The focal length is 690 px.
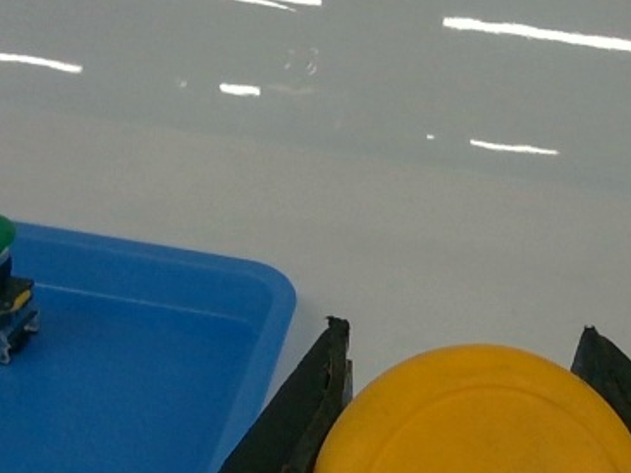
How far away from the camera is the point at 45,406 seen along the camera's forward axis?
1.238 ft

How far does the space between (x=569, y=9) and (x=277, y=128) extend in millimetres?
285

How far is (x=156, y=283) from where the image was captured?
1.444 feet

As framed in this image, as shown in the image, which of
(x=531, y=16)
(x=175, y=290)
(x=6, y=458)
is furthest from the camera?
(x=531, y=16)

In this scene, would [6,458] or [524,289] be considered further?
[524,289]

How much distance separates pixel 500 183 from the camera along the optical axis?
0.605 meters

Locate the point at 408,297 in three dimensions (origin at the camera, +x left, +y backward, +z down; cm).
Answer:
(-6.4, -47.1, 4.2)

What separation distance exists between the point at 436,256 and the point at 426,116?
6.62 inches

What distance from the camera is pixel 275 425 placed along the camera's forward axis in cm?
7.8

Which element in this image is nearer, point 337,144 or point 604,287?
point 604,287

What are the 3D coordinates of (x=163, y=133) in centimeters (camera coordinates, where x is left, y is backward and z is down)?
(13.5, -64.3, -9.3)

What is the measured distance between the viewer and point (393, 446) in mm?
73

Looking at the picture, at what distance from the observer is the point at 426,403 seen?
0.246ft

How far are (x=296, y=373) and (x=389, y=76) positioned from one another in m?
0.563

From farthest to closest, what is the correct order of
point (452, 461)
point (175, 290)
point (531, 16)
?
point (531, 16), point (175, 290), point (452, 461)

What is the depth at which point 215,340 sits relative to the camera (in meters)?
0.422

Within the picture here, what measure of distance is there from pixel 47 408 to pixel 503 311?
0.279 metres

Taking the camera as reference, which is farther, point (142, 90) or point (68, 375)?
point (142, 90)

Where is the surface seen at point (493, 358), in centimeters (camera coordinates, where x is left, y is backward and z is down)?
(-2.0, -7.8, 1.4)

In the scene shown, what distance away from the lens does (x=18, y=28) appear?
25.90 inches

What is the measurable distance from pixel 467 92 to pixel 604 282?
0.712 ft

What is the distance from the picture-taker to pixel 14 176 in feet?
1.858

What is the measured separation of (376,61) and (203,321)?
0.305 meters
